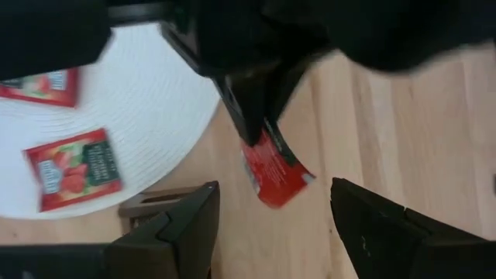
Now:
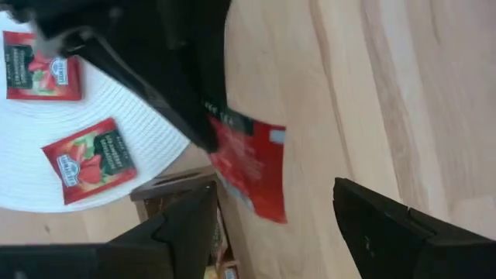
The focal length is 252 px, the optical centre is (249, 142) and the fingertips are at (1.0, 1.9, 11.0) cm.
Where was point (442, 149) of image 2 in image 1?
[408, 190]
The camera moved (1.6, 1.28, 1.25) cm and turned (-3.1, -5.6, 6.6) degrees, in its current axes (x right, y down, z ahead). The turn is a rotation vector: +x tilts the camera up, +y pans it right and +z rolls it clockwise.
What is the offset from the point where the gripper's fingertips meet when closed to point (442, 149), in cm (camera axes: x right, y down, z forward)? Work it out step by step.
Match in image 1: (408, 190)
Lens distortion: small
Corrected for the turn = (408, 190) rotated by (3.1, 5.6, -6.6) degrees = (448, 158)
Parallax in y = 158 - 149 = 9 px, too small to triangulate
Depth by eye: about 26.0 cm
Right of the camera: about 20.1 cm
Down from the camera: about 0.7 cm
Offset = (right, down, depth) - fingertips = (20.1, 0.7, 26.0) - (1.0, 1.9, 11.0) = (19.1, -1.2, 15.0) cm
Is that point where the fingertips would close? no
